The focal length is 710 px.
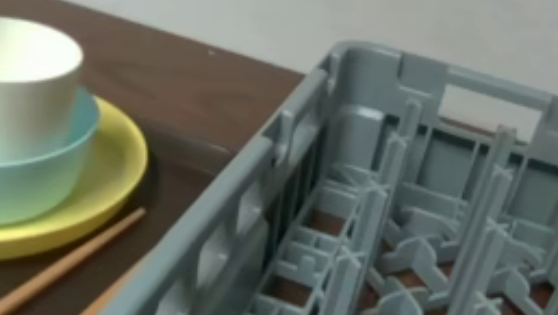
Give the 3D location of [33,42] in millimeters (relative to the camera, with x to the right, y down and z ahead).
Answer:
(-130, -61, 381)

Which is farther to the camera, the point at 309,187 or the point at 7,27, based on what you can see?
the point at 309,187

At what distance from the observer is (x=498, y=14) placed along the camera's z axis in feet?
1.83

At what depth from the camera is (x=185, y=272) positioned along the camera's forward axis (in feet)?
0.82

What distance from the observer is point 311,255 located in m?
0.39

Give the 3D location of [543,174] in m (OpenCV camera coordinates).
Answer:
(0.166, 0.011, 0.435)

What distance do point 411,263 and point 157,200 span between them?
15.4cm

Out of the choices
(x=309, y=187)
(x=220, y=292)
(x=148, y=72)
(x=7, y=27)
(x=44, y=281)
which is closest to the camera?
(x=220, y=292)

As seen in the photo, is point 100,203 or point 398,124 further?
point 398,124

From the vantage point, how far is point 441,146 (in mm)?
452

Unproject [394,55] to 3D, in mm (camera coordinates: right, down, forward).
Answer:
(72, -63, 436)

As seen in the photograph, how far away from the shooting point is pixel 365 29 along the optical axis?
23.65 inches

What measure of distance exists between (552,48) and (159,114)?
1.021 ft

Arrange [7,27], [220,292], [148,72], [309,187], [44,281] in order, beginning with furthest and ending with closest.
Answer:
[148,72] → [309,187] → [7,27] → [44,281] → [220,292]

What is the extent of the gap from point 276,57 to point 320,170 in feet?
0.72

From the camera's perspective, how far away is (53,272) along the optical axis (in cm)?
34.9

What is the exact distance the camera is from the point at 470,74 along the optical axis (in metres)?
0.43

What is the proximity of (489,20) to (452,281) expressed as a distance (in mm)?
264

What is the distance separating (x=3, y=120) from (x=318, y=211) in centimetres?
19.5

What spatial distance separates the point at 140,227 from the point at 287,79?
26.2cm

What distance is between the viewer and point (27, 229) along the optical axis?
36.3 centimetres

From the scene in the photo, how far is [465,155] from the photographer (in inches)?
17.58

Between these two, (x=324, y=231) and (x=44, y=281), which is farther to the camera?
(x=324, y=231)
